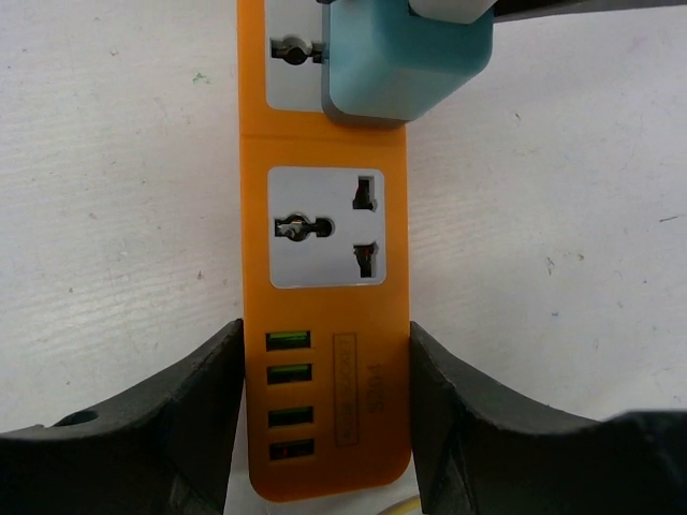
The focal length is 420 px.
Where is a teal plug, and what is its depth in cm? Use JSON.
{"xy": [392, 61], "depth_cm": 8.1}
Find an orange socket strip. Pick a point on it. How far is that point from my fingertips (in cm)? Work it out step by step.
Where the fingertips would meet: at (327, 330), depth ≈ 14.8 cm
Orange socket strip: at (347, 442), depth ≈ 12.1 cm
Ahead = object depth - fingertip depth = 12.1 - 14.8 = -2.7 cm
Right of the fingertips ≈ 0.7 cm
Down from the fingertips ≈ 2.8 cm
Total distance = √(ahead² + right² + down²) = √((-2.7)² + 0.7² + 2.8²) = 4.0 cm
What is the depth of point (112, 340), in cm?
14.6
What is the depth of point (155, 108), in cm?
15.8
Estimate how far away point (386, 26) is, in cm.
7.8
